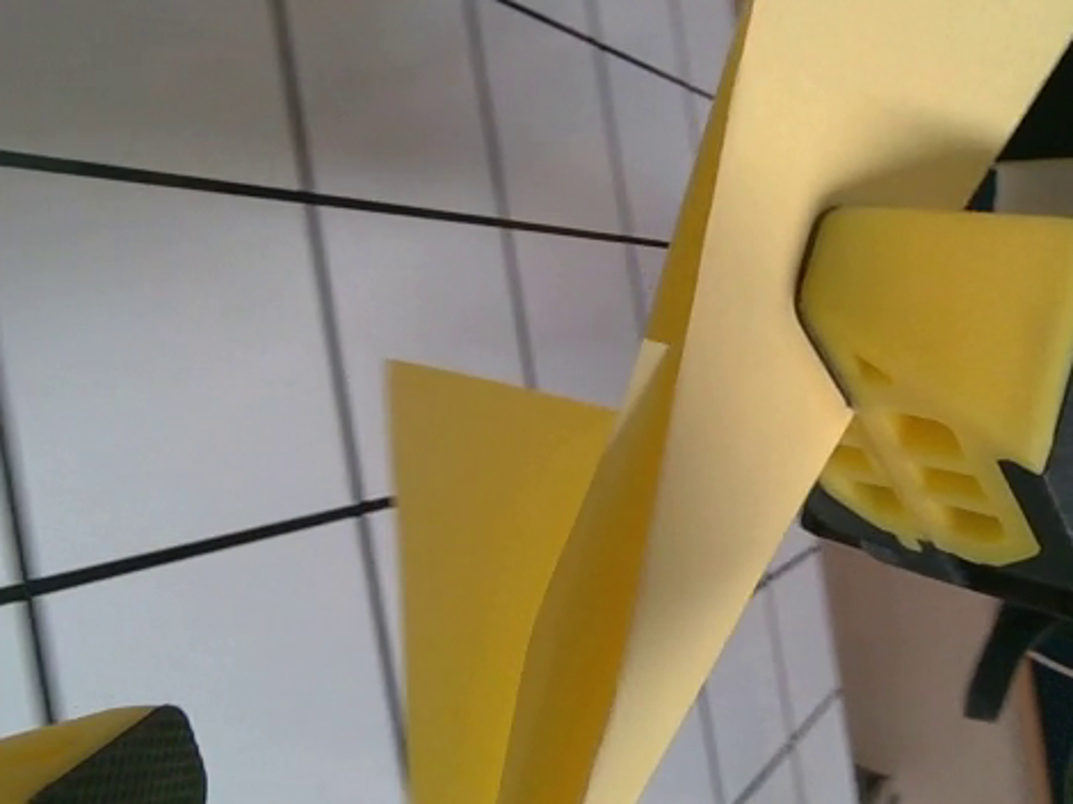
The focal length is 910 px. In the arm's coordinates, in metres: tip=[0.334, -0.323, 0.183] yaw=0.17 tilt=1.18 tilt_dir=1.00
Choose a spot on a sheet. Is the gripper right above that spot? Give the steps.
Sheet: at (626, 622)
Where the gripper would land: (560, 747)
Offset right in the picture ≈ 0.002 m
Offset up in the picture ≈ 0.014 m
Picture right, in the arm's axes = (cos(yaw), sin(yaw)) = (cos(0.17), sin(0.17)) = (0.986, 0.169)
Picture up, in the arm's axes = (-sin(yaw), cos(yaw)) = (-0.169, 0.986)
Move = offset right × picture right + offset up × picture up = 0.002 × (0.986, 0.169) + 0.014 × (-0.169, 0.986) = (0.000, 0.014) m
Goal = tip + move = (0.334, -0.323) + (0.000, 0.014) = (0.334, -0.309) m
Distance to move = √(0.000² + 0.014²) = 0.014 m
Lined up (within 0.02 m)? 0.014 < 0.02, so yes
